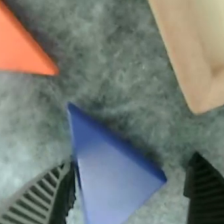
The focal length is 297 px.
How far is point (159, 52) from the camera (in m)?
0.105
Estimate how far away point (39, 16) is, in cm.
10.1
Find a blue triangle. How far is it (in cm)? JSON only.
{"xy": [113, 182], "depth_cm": 11.8}
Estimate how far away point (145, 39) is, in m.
0.103
